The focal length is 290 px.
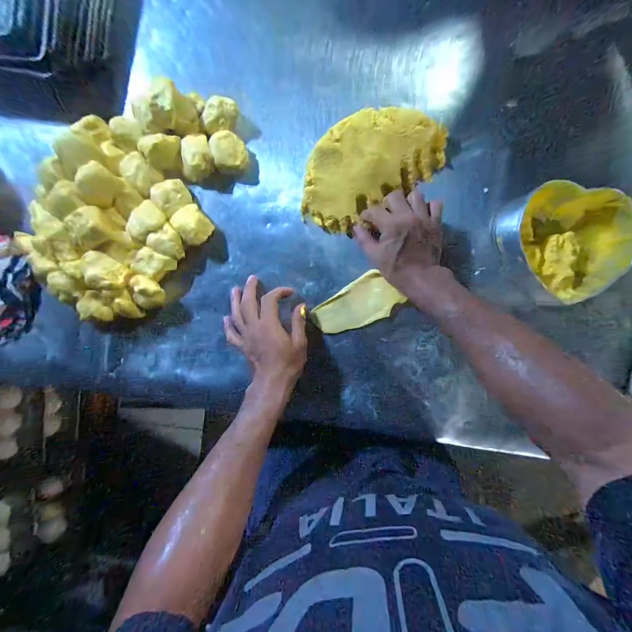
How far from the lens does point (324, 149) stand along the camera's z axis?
0.401 metres

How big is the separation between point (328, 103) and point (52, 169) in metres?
0.398

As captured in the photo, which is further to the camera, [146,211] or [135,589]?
[146,211]

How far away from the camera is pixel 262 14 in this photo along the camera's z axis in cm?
43.6

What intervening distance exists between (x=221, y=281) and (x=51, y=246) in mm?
228

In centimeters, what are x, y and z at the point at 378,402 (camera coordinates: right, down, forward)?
(9.6, 13.3, 44.3)

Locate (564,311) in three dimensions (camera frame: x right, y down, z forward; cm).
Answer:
(37.7, -0.7, 43.9)

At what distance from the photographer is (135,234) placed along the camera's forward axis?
407mm

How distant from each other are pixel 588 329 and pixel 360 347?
341 millimetres

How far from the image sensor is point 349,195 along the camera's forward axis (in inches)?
16.53

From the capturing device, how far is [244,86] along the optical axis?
0.439 meters

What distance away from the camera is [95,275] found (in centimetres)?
39.0

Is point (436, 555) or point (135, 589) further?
point (135, 589)

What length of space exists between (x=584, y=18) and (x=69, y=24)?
2.250 feet

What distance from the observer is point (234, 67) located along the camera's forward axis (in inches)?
17.36

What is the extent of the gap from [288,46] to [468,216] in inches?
14.76

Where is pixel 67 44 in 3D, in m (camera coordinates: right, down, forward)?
(-0.335, -0.367, 0.386)

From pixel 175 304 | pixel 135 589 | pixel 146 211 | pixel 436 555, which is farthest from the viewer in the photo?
pixel 175 304

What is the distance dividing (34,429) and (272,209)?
3.442 feet

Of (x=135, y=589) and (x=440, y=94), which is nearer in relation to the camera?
(x=135, y=589)

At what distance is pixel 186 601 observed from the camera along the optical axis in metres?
0.250

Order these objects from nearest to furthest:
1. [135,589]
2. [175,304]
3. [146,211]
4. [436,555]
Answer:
1. [436,555]
2. [135,589]
3. [146,211]
4. [175,304]

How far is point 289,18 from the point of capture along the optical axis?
1.422ft
